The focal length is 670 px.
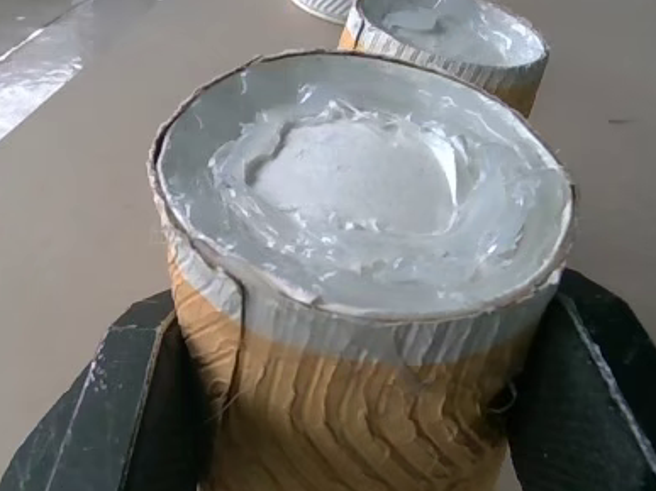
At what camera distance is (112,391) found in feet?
0.223

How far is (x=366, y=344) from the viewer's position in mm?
68

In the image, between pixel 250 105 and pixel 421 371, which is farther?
pixel 250 105

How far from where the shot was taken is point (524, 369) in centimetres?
8.6

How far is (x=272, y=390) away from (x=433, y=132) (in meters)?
0.046

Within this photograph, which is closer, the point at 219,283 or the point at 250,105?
the point at 219,283

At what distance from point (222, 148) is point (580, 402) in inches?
2.05

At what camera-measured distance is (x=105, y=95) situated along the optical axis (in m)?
0.279

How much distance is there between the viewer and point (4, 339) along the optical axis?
17.3 cm

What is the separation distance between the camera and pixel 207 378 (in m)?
0.078

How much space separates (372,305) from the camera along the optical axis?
0.223 feet

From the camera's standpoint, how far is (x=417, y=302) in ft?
0.228

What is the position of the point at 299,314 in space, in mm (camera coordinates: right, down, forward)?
(-3, 7, 67)

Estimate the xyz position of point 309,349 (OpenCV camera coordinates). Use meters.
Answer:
(-0.002, 0.011, 0.069)

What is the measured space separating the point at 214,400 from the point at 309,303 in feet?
0.067

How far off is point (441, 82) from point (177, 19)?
0.913ft

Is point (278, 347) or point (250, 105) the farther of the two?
point (250, 105)

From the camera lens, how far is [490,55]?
0.587ft

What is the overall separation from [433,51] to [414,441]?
0.392 ft

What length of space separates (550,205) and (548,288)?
14 mm

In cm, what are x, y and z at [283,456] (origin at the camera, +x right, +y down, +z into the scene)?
(-0.5, 2.4, 7.6)
